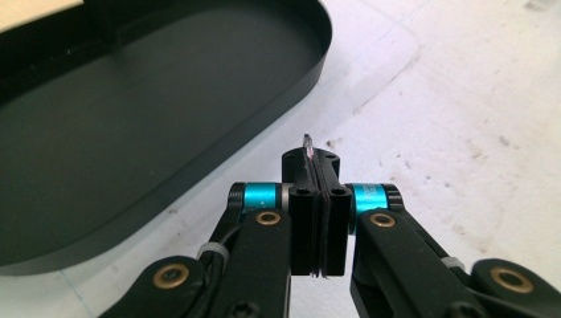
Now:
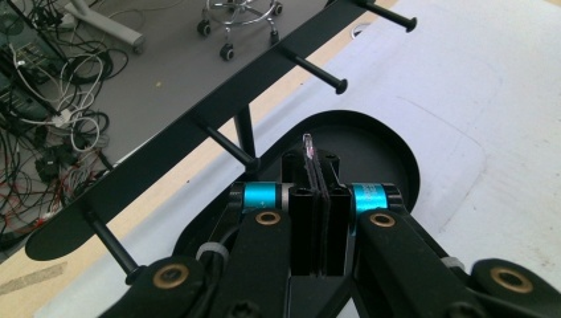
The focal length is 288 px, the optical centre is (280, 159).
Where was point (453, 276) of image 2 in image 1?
on the gripper
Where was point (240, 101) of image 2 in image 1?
moved
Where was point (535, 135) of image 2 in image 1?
[475, 35]
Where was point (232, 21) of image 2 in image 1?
out of view
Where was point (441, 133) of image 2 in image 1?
[371, 19]
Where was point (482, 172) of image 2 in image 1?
[414, 61]
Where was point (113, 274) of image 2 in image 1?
out of view
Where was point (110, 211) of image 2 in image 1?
moved
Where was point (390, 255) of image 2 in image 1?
on the gripper
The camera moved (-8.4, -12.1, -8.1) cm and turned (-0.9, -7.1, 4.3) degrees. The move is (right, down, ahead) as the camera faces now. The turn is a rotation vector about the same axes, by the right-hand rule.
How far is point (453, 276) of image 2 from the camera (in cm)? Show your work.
In image 1: it moves with the camera, so can't triangulate
Depth ≈ 5.2 cm
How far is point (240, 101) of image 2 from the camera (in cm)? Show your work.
In image 1: it moved, so can't triangulate
Depth ≈ 16.0 cm
